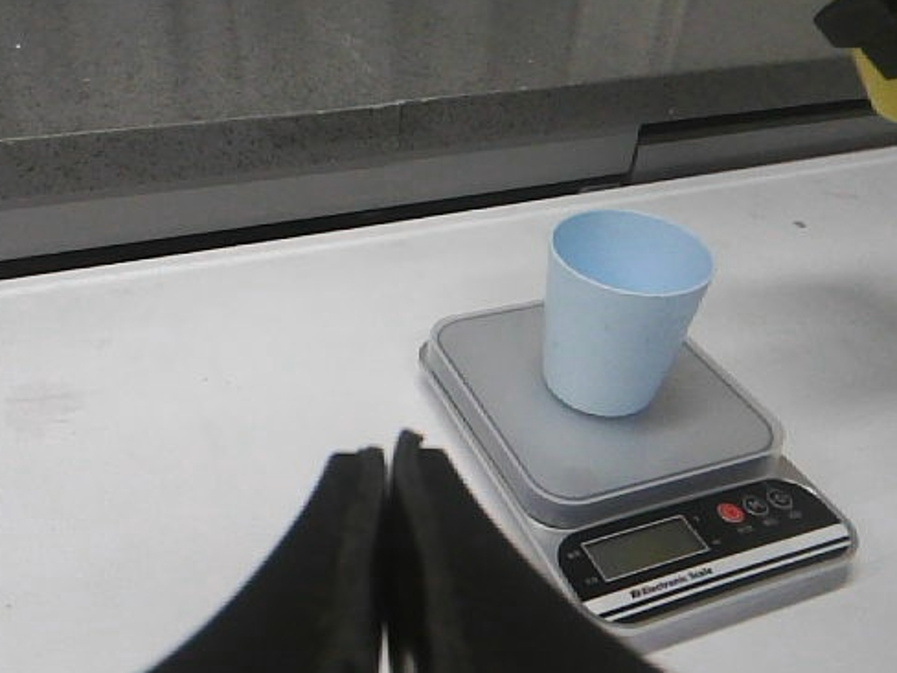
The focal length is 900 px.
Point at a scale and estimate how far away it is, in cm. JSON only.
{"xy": [495, 372], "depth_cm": 47.2}
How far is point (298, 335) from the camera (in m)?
0.549
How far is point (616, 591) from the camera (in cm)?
38.2
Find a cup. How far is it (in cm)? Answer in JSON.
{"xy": [624, 311], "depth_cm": 39.7}
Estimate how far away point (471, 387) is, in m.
0.462
